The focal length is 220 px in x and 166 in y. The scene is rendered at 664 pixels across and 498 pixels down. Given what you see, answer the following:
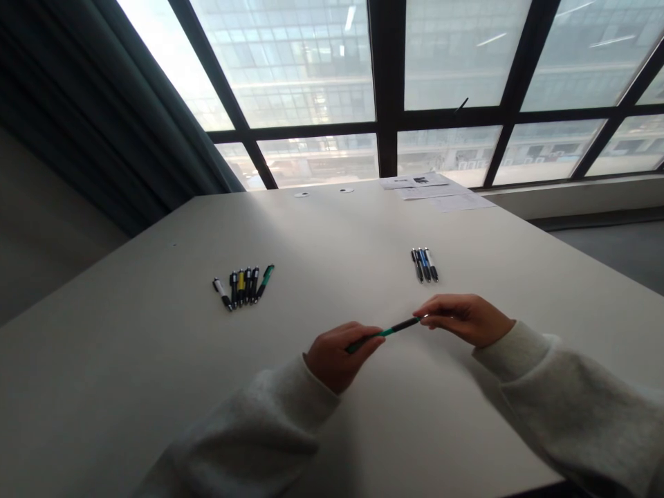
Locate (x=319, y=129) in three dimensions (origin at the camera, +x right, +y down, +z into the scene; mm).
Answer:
(-59, -905, 1280)

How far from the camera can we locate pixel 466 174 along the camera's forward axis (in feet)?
4.99

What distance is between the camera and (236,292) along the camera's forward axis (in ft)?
1.67

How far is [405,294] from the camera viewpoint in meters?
0.40

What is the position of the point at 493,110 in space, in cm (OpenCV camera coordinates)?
(102.4, -118.6, 119.0)

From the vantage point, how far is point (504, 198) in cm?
134.5

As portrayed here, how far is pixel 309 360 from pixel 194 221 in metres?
0.86

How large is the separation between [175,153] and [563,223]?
8.712ft

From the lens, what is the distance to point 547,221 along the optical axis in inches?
56.05

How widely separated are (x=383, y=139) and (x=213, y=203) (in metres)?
1.03

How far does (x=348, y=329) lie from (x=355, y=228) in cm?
45.3

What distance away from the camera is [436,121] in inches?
48.93

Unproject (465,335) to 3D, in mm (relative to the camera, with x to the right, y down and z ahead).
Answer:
(163, 142, 237)

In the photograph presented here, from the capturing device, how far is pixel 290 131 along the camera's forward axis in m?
1.29

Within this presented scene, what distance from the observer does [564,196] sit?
126.9 cm

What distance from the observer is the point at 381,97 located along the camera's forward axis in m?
1.13

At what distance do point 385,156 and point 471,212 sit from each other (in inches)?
37.21
